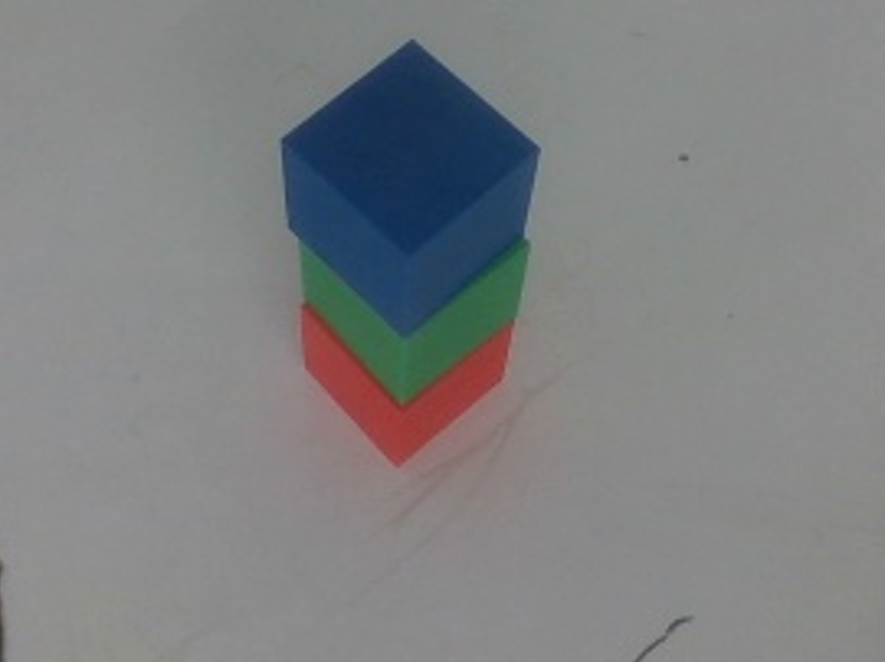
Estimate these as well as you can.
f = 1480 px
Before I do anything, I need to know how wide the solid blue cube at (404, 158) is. My estimate is 2.6 in.
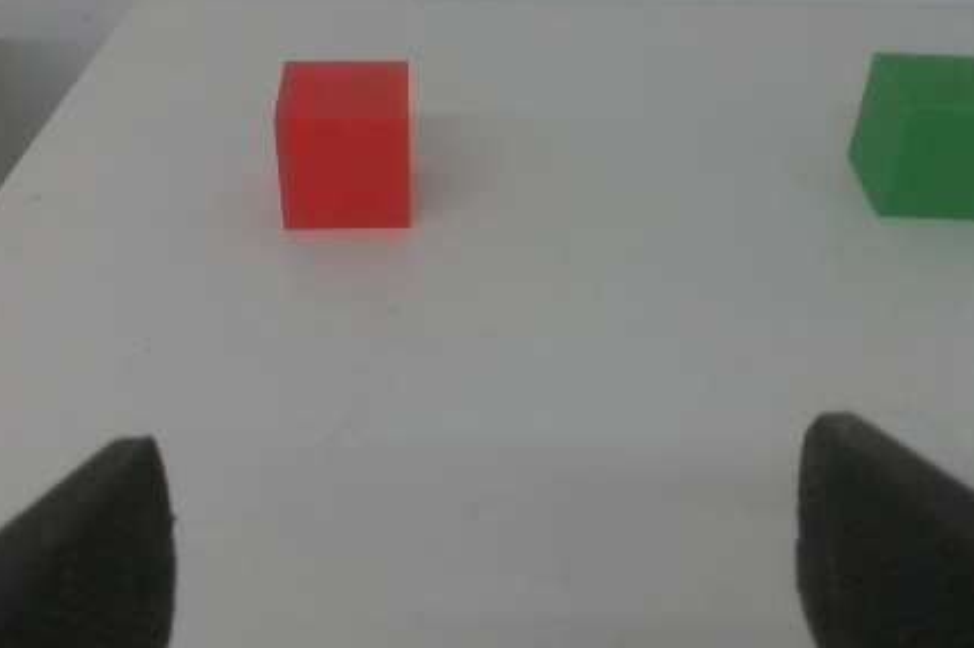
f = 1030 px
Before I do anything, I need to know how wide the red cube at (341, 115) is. My estimate is 1.9 in.
